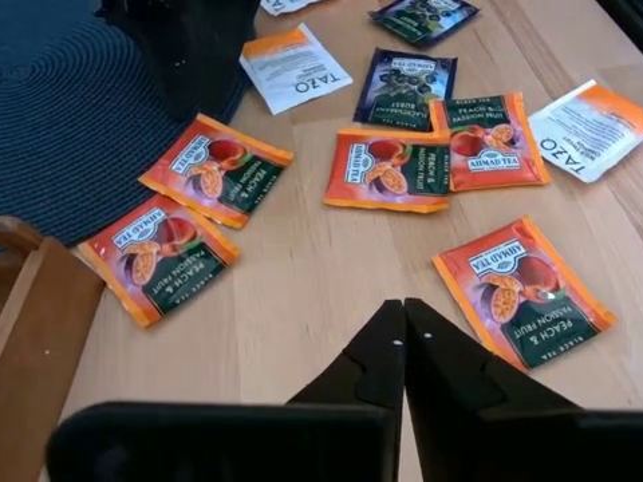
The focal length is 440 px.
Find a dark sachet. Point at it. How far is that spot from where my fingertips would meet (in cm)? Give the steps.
Where the fingertips would meet: at (395, 320), depth ≈ 11.0 cm
Dark sachet: at (411, 78), depth ≈ 32.0 cm
Ahead = object depth - fingertip depth = 32.0 - 11.0 = 21.0 cm
Right of the fingertips ≈ 3.2 cm
Down from the fingertips ≈ -14.3 cm
Distance = √(ahead² + right² + down²) = √(21.0² + 3.2² + (-14.3)²) = 25.6 cm
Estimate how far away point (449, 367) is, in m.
0.070
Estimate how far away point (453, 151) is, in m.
0.281
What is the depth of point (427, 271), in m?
0.242
